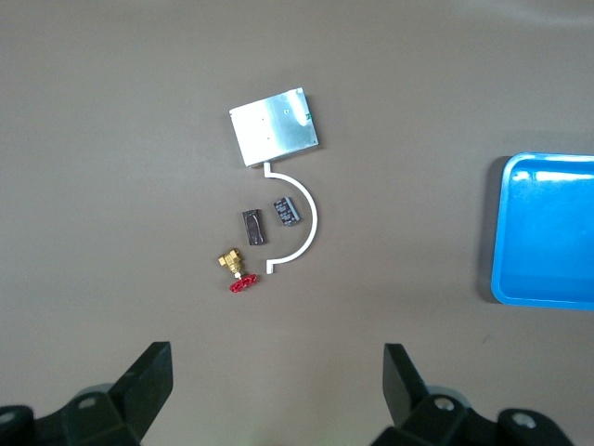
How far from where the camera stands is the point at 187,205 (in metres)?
0.665

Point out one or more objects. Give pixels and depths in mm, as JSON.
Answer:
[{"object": "small dark capacitor", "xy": [287, 212], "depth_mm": 631}]

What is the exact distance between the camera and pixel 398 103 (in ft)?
2.071

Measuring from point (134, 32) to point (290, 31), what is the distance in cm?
28.3

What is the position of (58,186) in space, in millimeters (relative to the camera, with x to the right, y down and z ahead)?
(-454, -77, 672)

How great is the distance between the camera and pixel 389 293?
0.663 metres

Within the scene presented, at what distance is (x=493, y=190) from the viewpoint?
63.7 centimetres

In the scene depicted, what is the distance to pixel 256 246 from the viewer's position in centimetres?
66.6

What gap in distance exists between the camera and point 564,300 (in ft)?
2.074

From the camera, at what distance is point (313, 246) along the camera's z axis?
2.170ft

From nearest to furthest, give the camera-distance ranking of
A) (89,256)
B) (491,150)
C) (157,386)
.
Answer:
(157,386), (491,150), (89,256)

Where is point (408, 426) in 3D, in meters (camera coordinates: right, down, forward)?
(0.028, 0.052, 0.093)

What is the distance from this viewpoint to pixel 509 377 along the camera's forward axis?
0.667m

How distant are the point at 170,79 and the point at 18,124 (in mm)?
302

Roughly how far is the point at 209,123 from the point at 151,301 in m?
0.353

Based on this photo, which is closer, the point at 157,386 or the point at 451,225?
the point at 157,386

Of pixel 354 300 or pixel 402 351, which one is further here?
pixel 354 300

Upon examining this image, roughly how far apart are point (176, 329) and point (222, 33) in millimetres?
551
